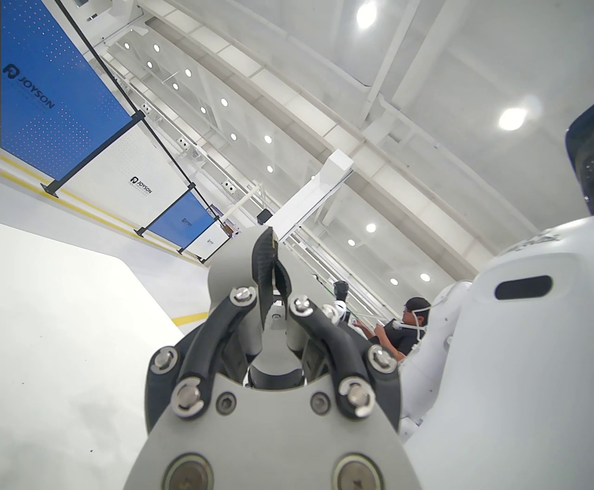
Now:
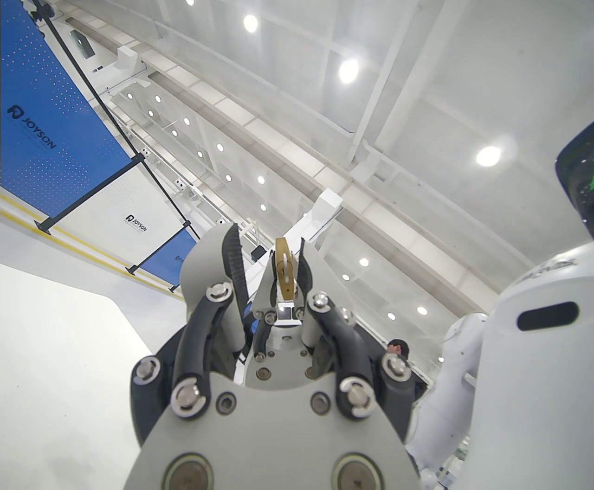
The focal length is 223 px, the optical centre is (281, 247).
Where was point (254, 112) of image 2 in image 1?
[260, 62]
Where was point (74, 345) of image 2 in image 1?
[91, 303]
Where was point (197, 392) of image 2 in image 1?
on the gripper
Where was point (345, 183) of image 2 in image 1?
[357, 144]
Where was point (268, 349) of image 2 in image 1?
moved
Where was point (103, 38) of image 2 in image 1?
out of view
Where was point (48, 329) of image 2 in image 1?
[65, 289]
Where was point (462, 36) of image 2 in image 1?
out of view
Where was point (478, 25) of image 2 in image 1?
out of view
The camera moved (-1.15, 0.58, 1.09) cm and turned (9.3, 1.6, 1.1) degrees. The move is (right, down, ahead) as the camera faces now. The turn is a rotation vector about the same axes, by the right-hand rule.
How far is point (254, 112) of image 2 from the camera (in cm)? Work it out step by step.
Match in image 1: (260, 62)
Lens distortion: too large to triangulate
Depth by eye ≈ 582.5 cm
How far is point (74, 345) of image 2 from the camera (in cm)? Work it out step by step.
Match in image 1: (91, 303)
Lens distortion: too large to triangulate
Depth by eye ≈ 37.3 cm
